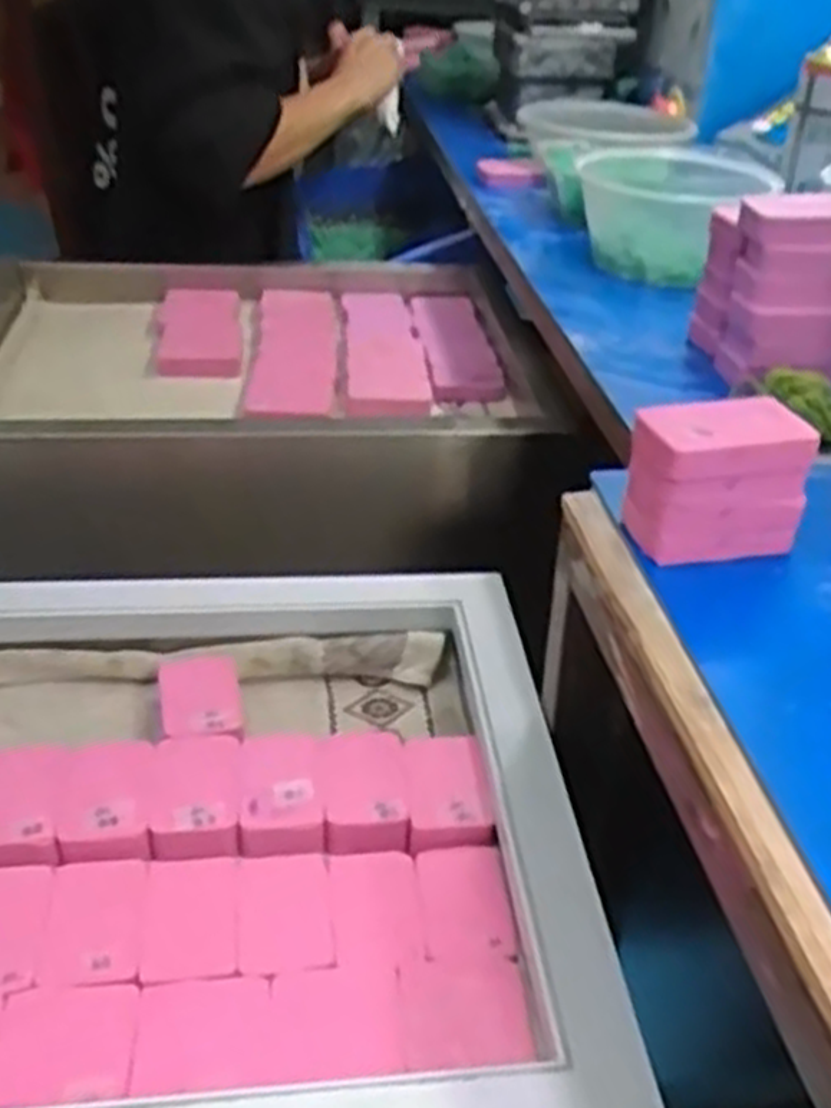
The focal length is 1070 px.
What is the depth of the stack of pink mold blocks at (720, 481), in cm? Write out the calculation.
Endpoints: (630, 452), (818, 452)
Physical span ≈ 8.7 cm
Span in pixels = 818 - 630 = 188 px
Depth = focal length · physical span / span in pixels = 1070 · 8.7 / 188 = 49.5 cm
